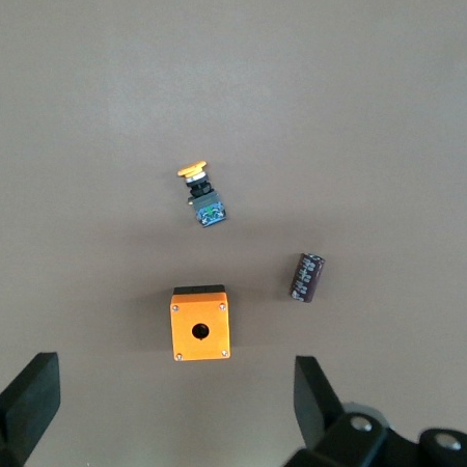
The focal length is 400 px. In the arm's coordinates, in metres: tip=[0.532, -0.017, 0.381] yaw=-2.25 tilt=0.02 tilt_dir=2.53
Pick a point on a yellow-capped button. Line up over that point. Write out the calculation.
Yellow-capped button: at (201, 194)
Going straight down, the gripper lands at: (195, 224)
Error right in the image ~ 0.009 m
Error up in the image ~ 0.043 m
Image right, in the arm's axes = (cos(yaw), sin(yaw)) = (cos(-2.25), sin(-2.25)) = (-0.628, -0.778)
Image up, in the arm's axes = (-sin(yaw), cos(yaw)) = (0.778, -0.628)
Move = error right * image right + error up * image up = 0.009 * (-0.628, -0.778) + 0.043 * (0.778, -0.628) = (0.028, -0.034) m
New position = tip + move = (0.532, -0.017) + (0.028, -0.034) = (0.560, -0.051) m
Distance to move = sqrt(0.028**2 + (-0.034)**2) = 0.044 m
Already lined up (within 0.02 m)? 0.044 >= 0.02, so no
